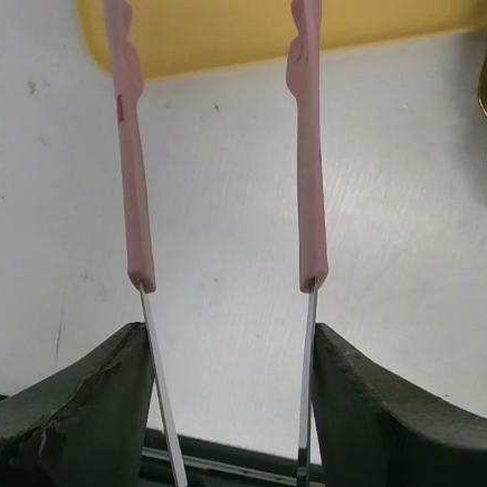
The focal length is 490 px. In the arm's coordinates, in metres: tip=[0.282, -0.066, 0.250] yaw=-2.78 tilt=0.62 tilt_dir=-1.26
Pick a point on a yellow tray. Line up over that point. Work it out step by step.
Yellow tray: at (194, 36)
Spot straight below the gripper: (224, 222)
Offset right in the picture ≈ -0.020 m
Offset up in the picture ≈ 0.129 m
Picture right, in the arm's axes = (cos(yaw), sin(yaw)) = (cos(-2.78), sin(-2.78)) = (-0.935, -0.354)
Picture up, in the arm's axes = (-sin(yaw), cos(yaw)) = (0.354, -0.935)
Move = offset right · picture right + offset up · picture up = -0.020 · (-0.935, -0.354) + 0.129 · (0.354, -0.935) = (0.064, -0.114) m
Goal = tip + move = (0.282, -0.066) + (0.064, -0.114) = (0.346, -0.180) m
Length of the move = √(0.064² + (-0.114)²) = 0.131 m
Lined up already (within 0.02 m)? 0.131 ≥ 0.02, so no
